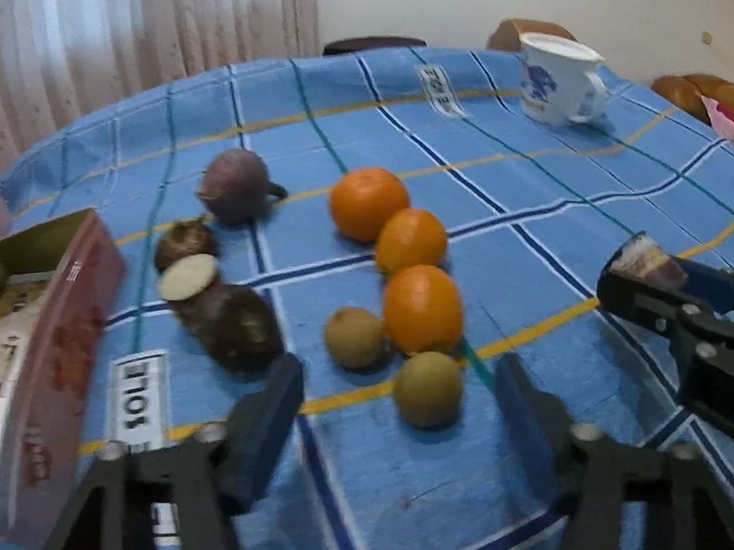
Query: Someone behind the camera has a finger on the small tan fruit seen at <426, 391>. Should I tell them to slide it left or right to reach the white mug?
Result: Right.
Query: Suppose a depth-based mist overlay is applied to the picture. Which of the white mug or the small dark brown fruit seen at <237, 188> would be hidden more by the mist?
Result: The white mug.
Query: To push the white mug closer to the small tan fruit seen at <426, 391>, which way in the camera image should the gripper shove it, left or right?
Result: Left.
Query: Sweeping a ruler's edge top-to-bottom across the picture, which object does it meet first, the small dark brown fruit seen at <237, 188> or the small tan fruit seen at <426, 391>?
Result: The small dark brown fruit.
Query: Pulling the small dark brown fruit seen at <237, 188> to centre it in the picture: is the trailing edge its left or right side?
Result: Left.
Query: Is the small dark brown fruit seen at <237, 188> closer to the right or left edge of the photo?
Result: Left.
